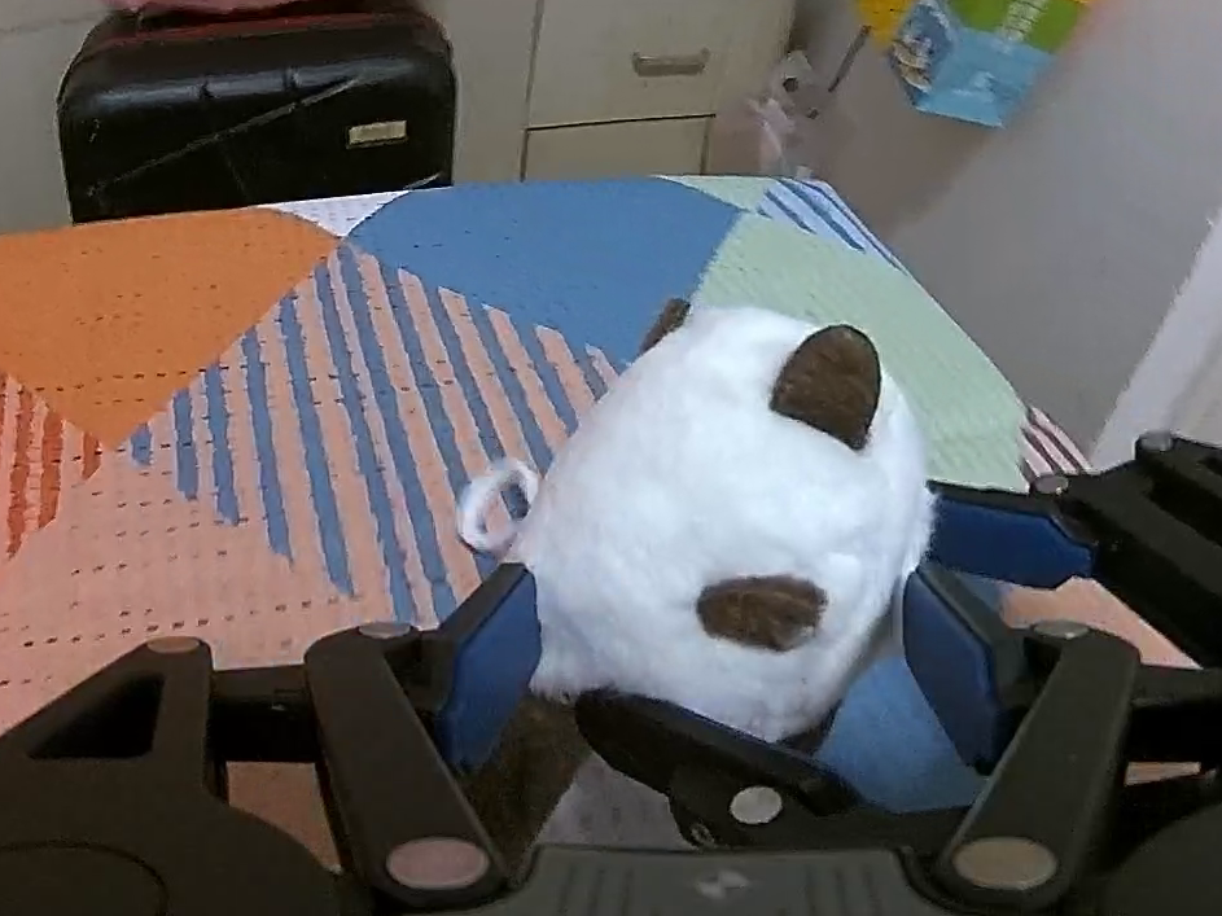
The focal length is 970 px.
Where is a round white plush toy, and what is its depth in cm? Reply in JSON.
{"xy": [721, 543], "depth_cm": 13.7}
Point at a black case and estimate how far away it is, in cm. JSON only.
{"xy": [318, 99], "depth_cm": 71.3}
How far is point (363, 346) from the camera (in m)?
0.282
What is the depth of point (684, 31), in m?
1.111
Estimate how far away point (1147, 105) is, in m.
0.722
